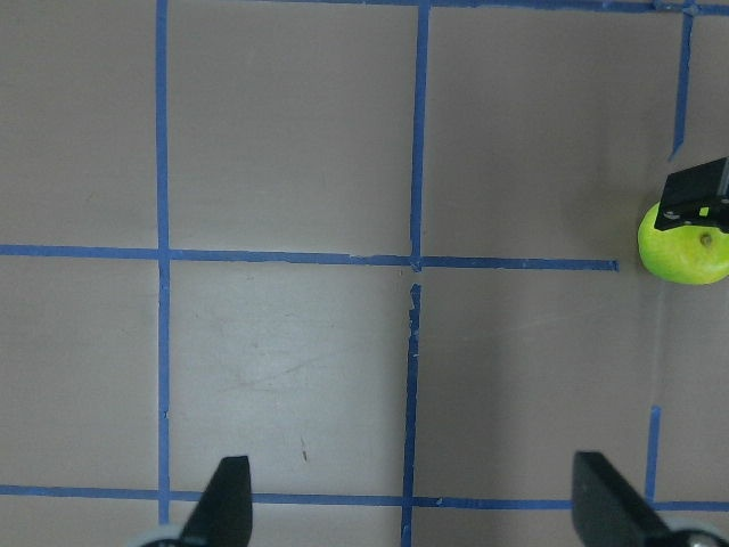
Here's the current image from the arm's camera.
The distance separating the surface at (553,84) and the surface at (166,237) is roughly 389 millimetres.
The surface at (33,341) appears at a camera distance of 510 millimetres.
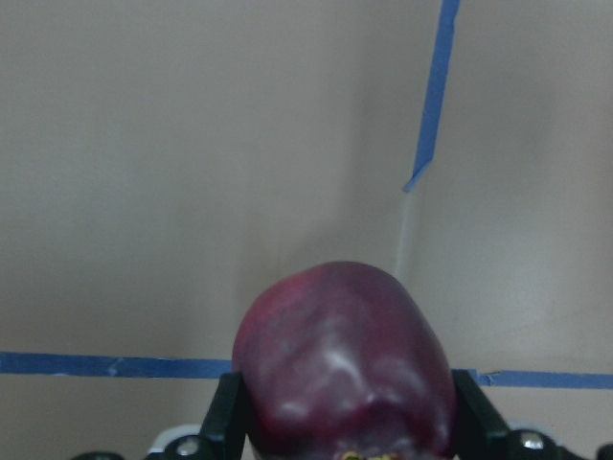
The distance separating the surface at (506,111) and the surface at (249,87) is roughly 135 millimetres.
The surface at (507,199) appears at a camera distance of 241 millimetres.
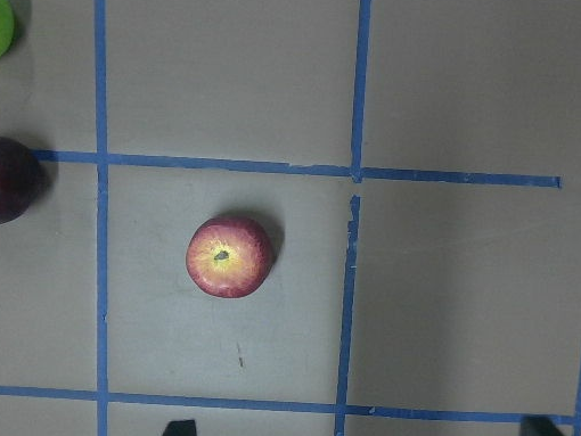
The distance separating the surface at (293,241) and the surface at (459,393) is roughly 227 millimetres.
The surface at (459,393) appears at a camera distance of 517 millimetres.
